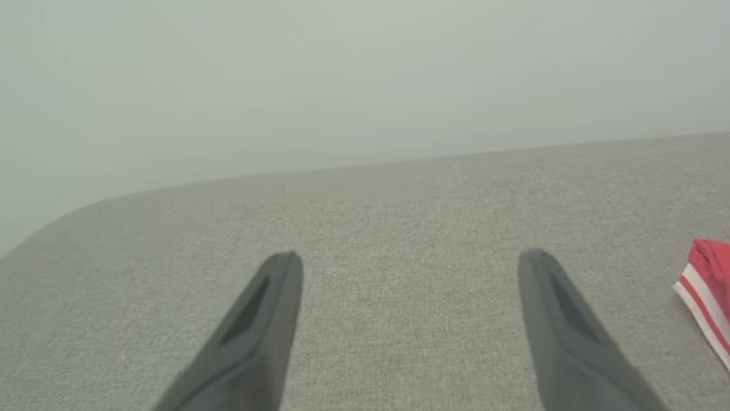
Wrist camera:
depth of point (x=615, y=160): 17.1 inches
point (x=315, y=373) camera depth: 10.8 inches
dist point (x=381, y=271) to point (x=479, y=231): 2.9 inches
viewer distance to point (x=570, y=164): 17.3 inches
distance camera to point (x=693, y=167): 15.6 inches
